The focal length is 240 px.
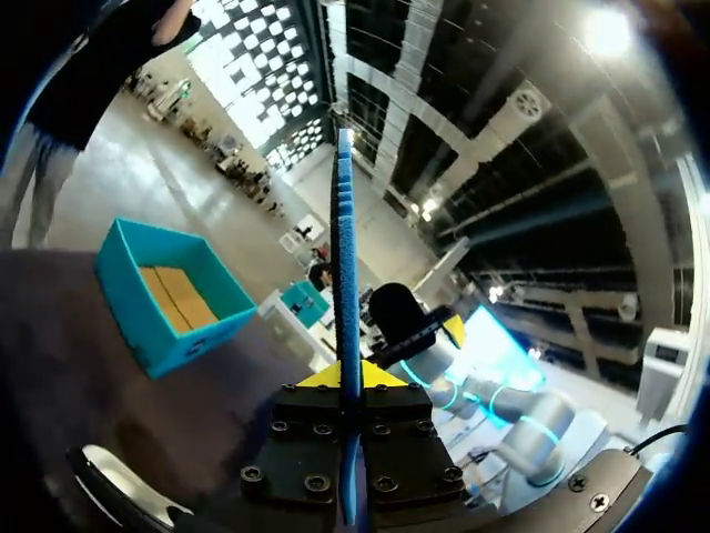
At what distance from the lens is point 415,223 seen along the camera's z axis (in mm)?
7994

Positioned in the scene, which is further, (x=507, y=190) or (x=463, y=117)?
(x=507, y=190)

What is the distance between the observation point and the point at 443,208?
6895mm

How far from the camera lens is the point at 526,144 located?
10.269 feet

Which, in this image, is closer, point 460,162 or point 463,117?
point 463,117

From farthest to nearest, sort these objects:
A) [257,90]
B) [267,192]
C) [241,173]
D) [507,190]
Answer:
[267,192] → [241,173] → [257,90] → [507,190]

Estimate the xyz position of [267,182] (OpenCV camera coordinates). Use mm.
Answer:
(-3070, -3224, 7650)

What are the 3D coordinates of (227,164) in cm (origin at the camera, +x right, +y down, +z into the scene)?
(-430.6, -369.0, 665.0)

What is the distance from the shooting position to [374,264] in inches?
315.06

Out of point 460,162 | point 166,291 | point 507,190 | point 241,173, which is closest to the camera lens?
point 166,291

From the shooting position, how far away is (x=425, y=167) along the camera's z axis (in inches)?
249.45

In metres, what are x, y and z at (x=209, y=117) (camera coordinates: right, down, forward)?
(-4.465, -4.806, 5.064)

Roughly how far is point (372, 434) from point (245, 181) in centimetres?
874.8

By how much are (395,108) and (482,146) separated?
275.6 centimetres

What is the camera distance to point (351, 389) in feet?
0.28

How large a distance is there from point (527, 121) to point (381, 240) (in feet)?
19.91

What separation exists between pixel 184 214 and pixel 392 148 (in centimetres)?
633.4

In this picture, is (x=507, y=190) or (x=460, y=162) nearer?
(x=507, y=190)

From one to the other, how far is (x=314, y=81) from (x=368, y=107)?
248.1 cm

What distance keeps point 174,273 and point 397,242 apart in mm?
7857

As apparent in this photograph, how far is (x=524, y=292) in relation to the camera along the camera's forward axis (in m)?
5.61

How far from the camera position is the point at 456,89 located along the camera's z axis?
3.39 m

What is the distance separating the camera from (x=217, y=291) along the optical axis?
63.1cm
